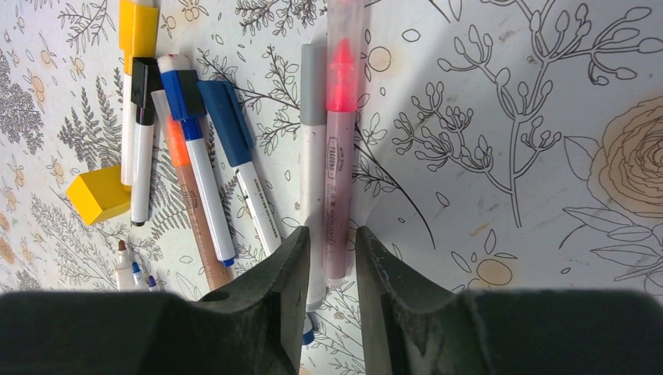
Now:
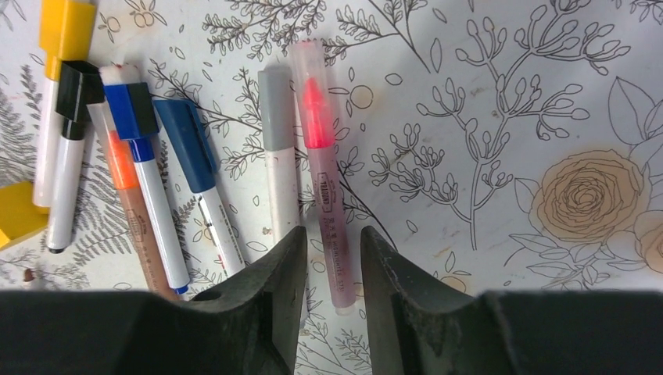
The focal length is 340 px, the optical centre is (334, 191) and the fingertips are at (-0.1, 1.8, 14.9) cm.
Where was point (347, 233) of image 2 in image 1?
[374, 208]
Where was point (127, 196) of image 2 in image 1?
[181, 173]
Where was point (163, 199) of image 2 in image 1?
[210, 176]
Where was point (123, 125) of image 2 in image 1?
[175, 106]
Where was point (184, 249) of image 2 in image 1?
[230, 225]
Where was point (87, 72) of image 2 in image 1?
[151, 64]
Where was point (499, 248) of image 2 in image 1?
[551, 225]
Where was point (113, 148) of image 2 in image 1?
[170, 129]
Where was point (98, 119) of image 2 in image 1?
[159, 105]
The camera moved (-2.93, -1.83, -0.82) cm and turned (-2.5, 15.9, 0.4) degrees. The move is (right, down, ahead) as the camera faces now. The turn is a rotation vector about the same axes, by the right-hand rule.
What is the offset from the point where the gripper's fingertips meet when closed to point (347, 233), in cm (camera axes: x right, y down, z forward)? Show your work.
In image 1: (374, 208)
Lens distortion: small
Without the rotation = (374, 208) rotated by (2.5, -15.9, -0.4) degrees = (279, 193)
Parallax in x = 279 - 347 = -68 px
Pixels from centre = 279 - 334 = -55 px
Depth = (focal length * move right - pixels from centre * move ahead) / parallax = (340 * (-2.93) - (-55) * (-0.82)) / (-68) = (-996.2 - 45.1) / (-68) = -1041.3 / (-68) = 15.3 cm
Right of the camera = (x - centre x) * depth / focal length = (347 - 334) * 15.3 / 340 = 0.6 cm
Down from the camera = (y - centre y) * depth / focal length = (233 - 191) * 15.3 / 340 = 1.9 cm
Offset = (right, down, depth) - fingertips = (0.6, 1.9, 15.3) - (-0.1, 1.8, 14.9) = (0.7, 0.1, 0.4) cm
Would closing now pinch that exact spot? yes
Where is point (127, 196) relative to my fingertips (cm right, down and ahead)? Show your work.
In image 1: (181, 173)
Lens distortion: small
Without the rotation = (181, 173) rotated by (2.5, -15.9, -0.4) degrees = (46, 155)
Parallax in x = 46 - 127 = -81 px
Pixels from centre = 46 - 334 = -288 px
Depth = (focal length * move right - pixels from centre * move ahead) / parallax = (340 * (-2.93) - (-288) * (-0.82)) / (-81) = (-996.2 - 236.16) / (-81) = -1232.36 / (-81) = 15.2 cm
Right of the camera = (x - centre x) * depth / focal length = (127 - 334) * 15.2 / 340 = -9.3 cm
Down from the camera = (y - centre y) * depth / focal length = (196 - 191) * 15.2 / 340 = 0.2 cm
Offset = (right, down, depth) - fingertips = (-9.3, 0.2, 15.2) - (-0.1, 1.8, 14.9) = (-9.2, -1.6, 0.3) cm
Would closing now pinch that exact spot? no
